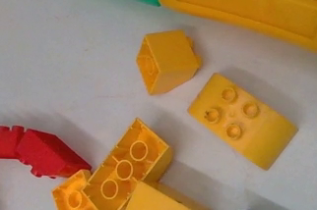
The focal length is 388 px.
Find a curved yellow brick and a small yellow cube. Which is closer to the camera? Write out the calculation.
Curved yellow brick: at (242, 119), depth ~ 22.7 cm
Small yellow cube: at (166, 59), depth ~ 25.3 cm
Comparison: 22.7 < 25.3
Closer to the camera: curved yellow brick
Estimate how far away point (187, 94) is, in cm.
26.9
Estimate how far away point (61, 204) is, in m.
0.282
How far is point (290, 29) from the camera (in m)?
0.211
